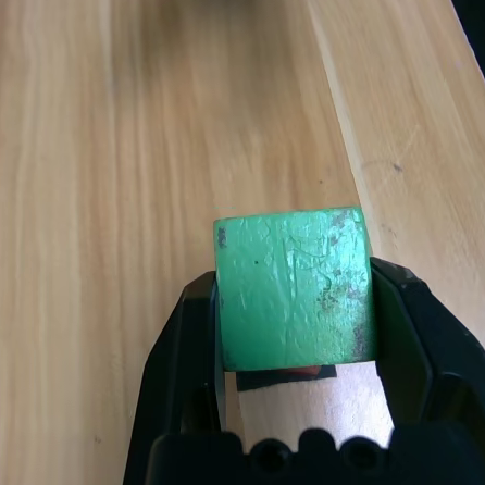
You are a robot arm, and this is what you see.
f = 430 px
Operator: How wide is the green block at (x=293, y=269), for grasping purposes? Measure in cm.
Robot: around 3.8 cm
